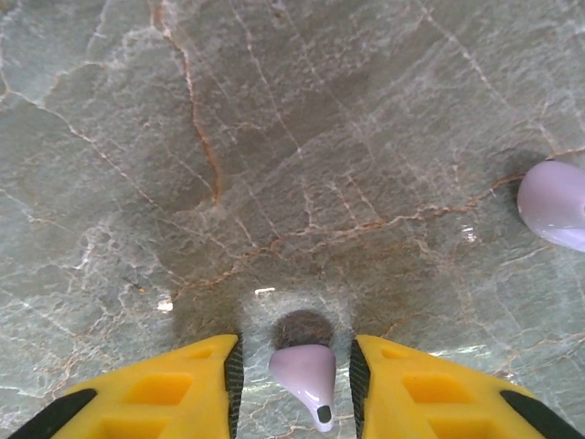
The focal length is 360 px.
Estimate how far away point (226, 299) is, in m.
0.09
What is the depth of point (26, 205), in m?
0.08
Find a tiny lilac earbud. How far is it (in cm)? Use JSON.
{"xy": [303, 369], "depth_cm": 8.5}
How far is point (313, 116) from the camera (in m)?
0.07
